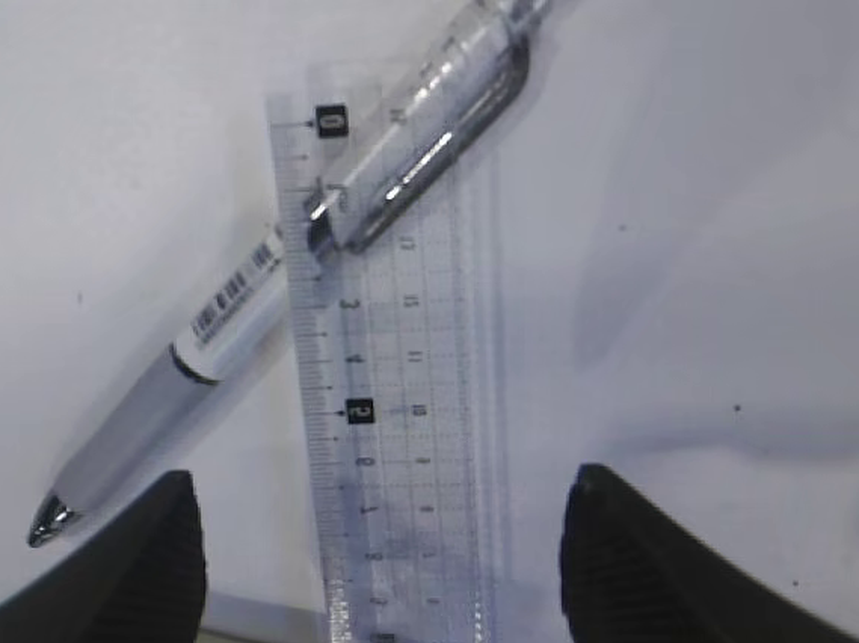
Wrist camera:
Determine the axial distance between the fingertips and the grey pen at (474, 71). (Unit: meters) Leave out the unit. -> 0.024
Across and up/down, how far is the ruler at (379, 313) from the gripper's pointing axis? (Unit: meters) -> right: 0.001, up: 0.022
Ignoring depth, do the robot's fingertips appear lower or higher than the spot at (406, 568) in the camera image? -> Higher
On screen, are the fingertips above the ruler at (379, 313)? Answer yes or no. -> No
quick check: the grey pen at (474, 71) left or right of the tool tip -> right
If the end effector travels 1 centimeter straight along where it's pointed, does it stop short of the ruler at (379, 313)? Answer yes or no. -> Yes
